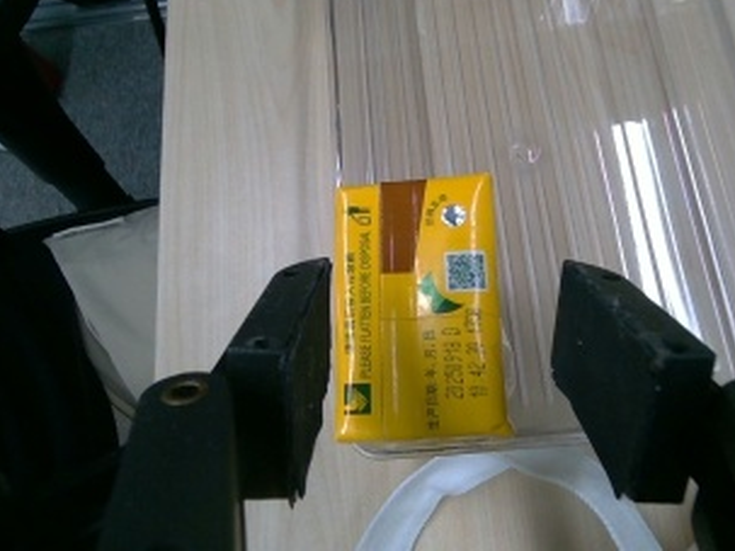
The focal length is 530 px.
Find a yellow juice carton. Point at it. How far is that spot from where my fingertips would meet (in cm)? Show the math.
Where the fingertips would meet: at (434, 290), depth ≈ 11.2 cm
Yellow juice carton: at (420, 370), depth ≈ 12.0 cm
Ahead = object depth − fingertip depth = 12.0 − 11.2 = 0.8 cm
Right of the fingertips ≈ -0.2 cm
Down from the fingertips ≈ 1.9 cm
Total distance = √(ahead² + right² + down²) = √(0.8² + (-0.2)² + 1.9²) = 2.1 cm
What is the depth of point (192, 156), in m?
0.278
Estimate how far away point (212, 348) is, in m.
0.246
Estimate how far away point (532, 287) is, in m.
0.236
